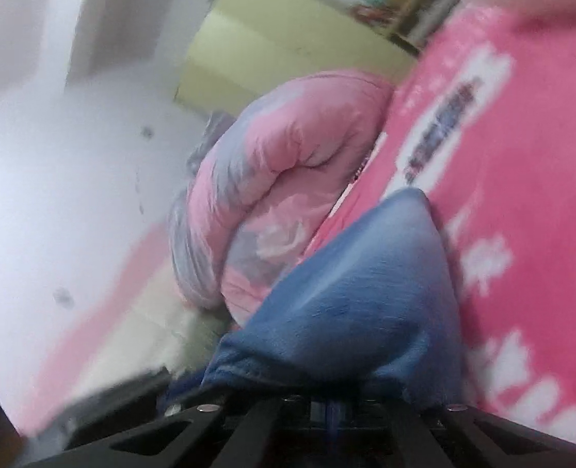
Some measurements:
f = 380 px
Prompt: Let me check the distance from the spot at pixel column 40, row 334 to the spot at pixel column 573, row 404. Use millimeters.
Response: 1586 millimeters

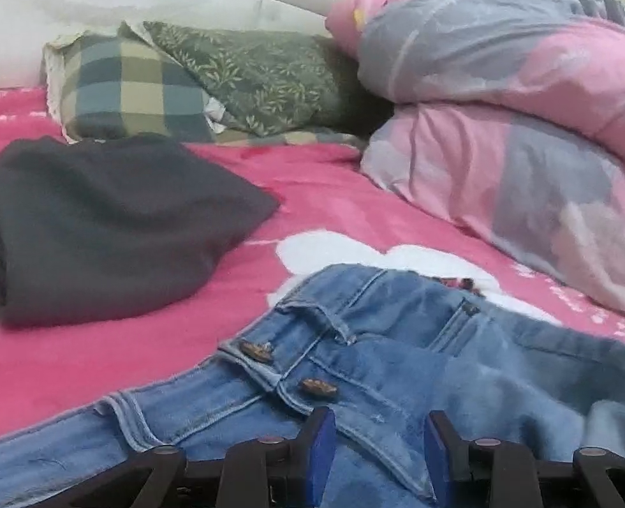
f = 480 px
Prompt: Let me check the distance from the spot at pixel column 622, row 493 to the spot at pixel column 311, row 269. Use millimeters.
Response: 301 millimeters

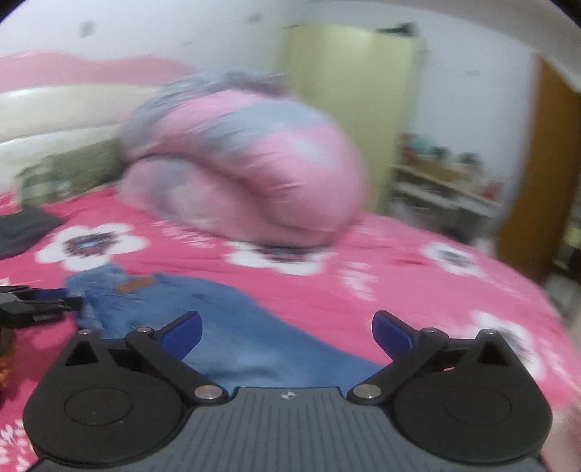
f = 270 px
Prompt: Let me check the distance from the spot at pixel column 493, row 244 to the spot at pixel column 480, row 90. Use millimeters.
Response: 1219 millimeters

